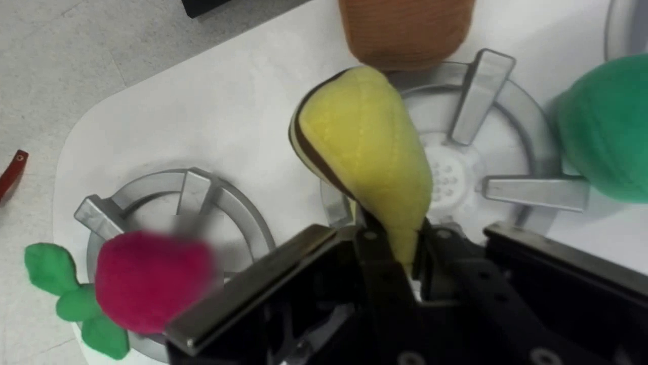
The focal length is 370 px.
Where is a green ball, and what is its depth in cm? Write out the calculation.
Location: (604, 103)
Edge pixels: (602, 64), (602, 192)
Span in the image = 192 − 64 = 128 px
Physical span ≈ 5.9 cm
Depth = focal length × physical span / span in the image = 370 × 5.9 / 128 = 17.1 cm
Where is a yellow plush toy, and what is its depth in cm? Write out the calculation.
Location: (354, 136)
Edge pixels: (344, 193), (413, 126)
Span in the image = √((413 − 344)² + (193 − 126)²) = 96 px
Physical span ≈ 3.8 cm
Depth = focal length × physical span / span in the image = 370 × 3.8 / 96 = 14.6 cm
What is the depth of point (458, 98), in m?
0.212
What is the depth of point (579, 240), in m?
0.208
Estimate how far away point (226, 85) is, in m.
0.241
